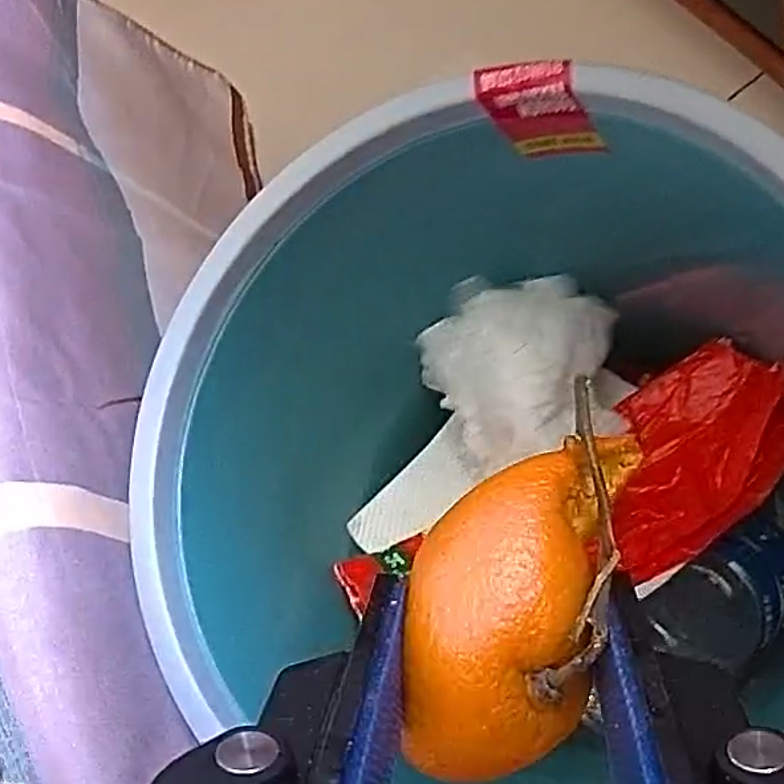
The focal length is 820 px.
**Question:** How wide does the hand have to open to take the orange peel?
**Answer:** 0.026 m

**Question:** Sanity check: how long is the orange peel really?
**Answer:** 0.047 m

